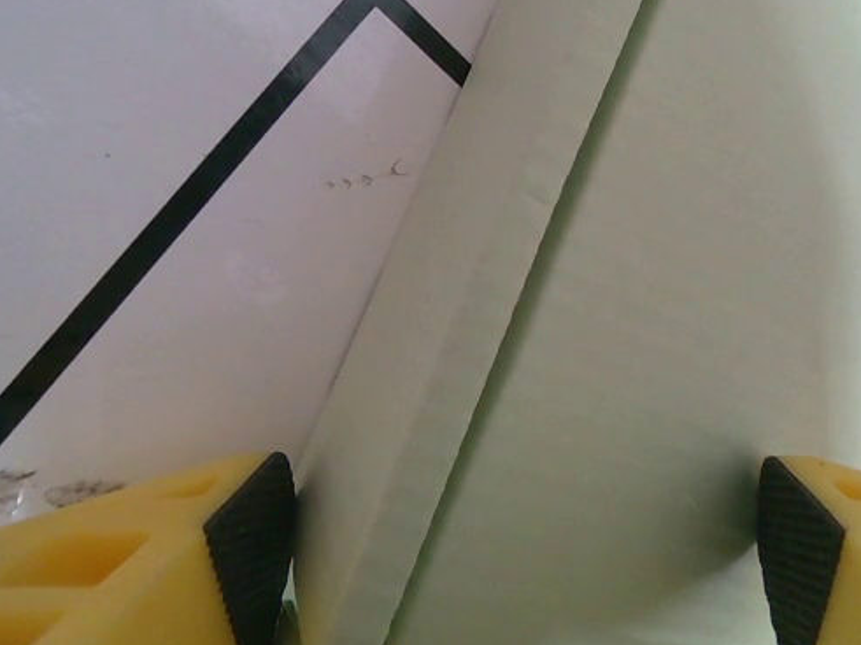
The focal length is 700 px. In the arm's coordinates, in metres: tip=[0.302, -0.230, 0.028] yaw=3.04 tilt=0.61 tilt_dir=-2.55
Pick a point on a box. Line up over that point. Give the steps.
Box: pixel (691, 249)
Going straight down, the gripper lands at: (524, 487)
Offset right in the image ≈ 0.016 m
Offset up in the image ≈ 0.033 m
Image right, in the arm's axes = (cos(yaw), sin(yaw)) = (cos(3.04), sin(3.04)) = (-0.995, 0.101)
Image up, in the arm's axes = (-sin(yaw), cos(yaw)) = (-0.101, -0.995)
Move = offset right × image right + offset up × image up = 0.016 × (-0.995, 0.101) + 0.033 × (-0.101, -0.995) = (-0.019, -0.031) m
Target = tip + move = (0.302, -0.230) + (-0.019, -0.031) = (0.283, -0.261) m
Distance to move = √((-0.019)² + (-0.031)²) = 0.036 m
Lined up already (within 0.02 m)? 0.036 ≥ 0.02, so no
